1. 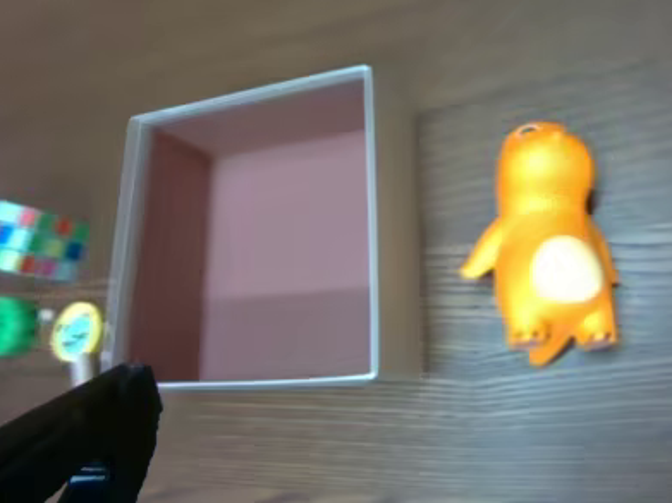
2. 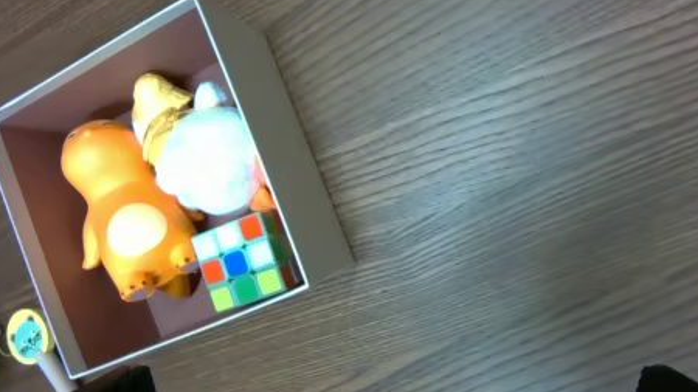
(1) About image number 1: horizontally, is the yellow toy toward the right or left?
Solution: Right.
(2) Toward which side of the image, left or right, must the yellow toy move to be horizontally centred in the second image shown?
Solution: Right.
